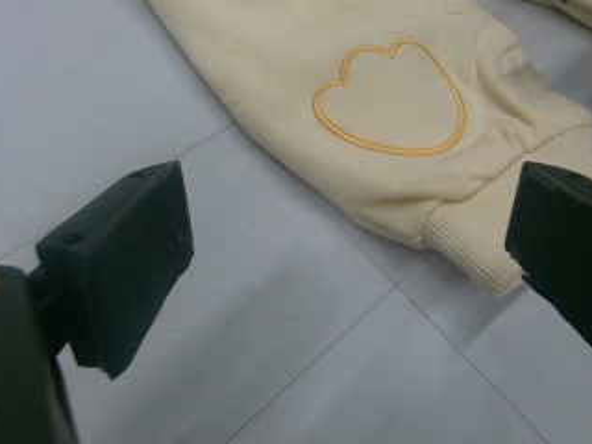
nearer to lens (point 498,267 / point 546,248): Point 546,248.
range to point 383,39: 6.8 inches.
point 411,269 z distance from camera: 5.7 inches.
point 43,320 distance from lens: 2.6 inches.
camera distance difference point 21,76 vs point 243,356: 1.8 inches.
